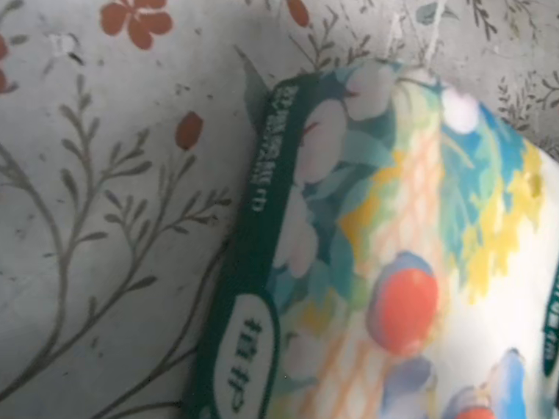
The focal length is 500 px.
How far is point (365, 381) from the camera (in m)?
0.097
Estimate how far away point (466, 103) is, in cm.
11.0
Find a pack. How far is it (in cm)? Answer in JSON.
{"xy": [377, 323], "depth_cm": 9.8}
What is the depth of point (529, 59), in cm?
22.2
